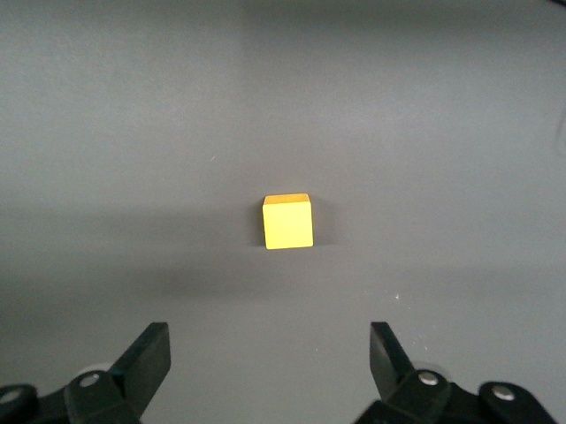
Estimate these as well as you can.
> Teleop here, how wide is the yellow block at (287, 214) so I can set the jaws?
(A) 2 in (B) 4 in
A
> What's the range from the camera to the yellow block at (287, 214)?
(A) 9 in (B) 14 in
B
